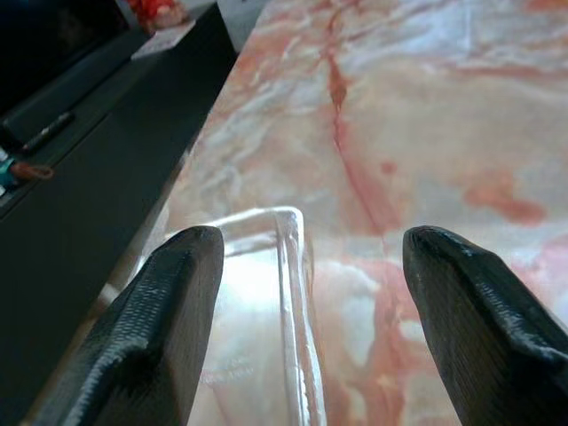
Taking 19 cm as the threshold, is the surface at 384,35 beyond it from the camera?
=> Yes
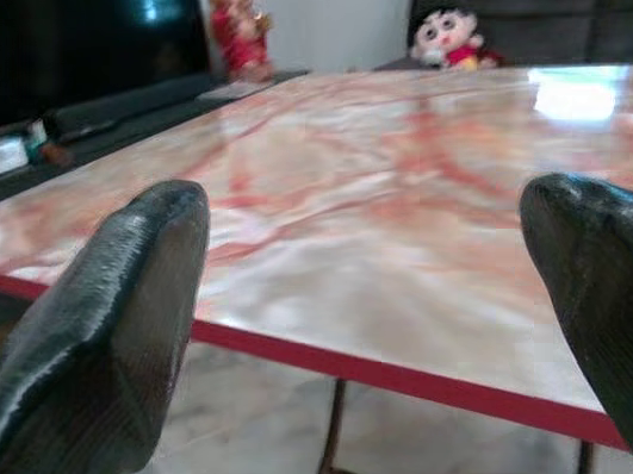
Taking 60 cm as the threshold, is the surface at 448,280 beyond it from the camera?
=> No
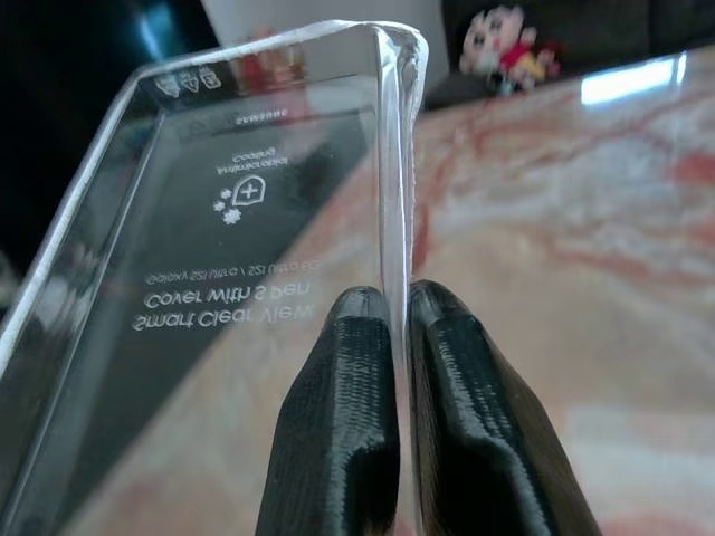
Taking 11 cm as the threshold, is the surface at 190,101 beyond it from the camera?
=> Yes
